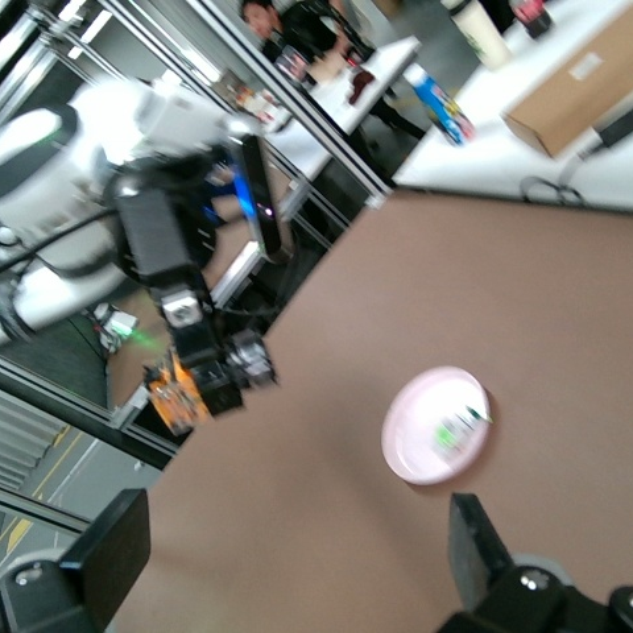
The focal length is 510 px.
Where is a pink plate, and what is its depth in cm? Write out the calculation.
Location: (441, 394)
Edges: (393, 469), (478, 384)
Size in the image = √((478 − 393)² + (469 − 384)²) = 120 px
Real size ≈ 17.8 cm
Distance from the camera = focal length × real size ÷ size in the image = 510 × 17.8 ÷ 120 = 75.7 cm
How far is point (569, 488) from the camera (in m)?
0.58
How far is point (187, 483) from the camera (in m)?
1.20
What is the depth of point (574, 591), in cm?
10.4
